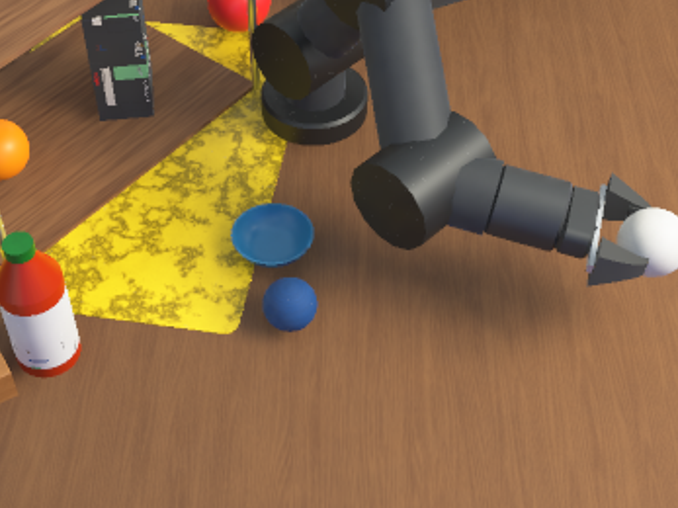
[request] Given the bottle @ 36,307 and pixel 135,180, return the one closer to the camera.
(a) the bottle @ 36,307
(b) pixel 135,180
[reply] a
[request] At what distance from the camera does the ball @ 655,239 appear?
(a) 599 mm
(b) 1130 mm
[reply] b
[request] For this image, determine the depth of pixel 274,221.
(a) 741 mm
(b) 1322 mm
[reply] b
[request] Depth reading at pixel 237,151?
(a) 391 mm
(b) 742 mm
(c) 1410 mm
(d) 206 mm
[reply] c
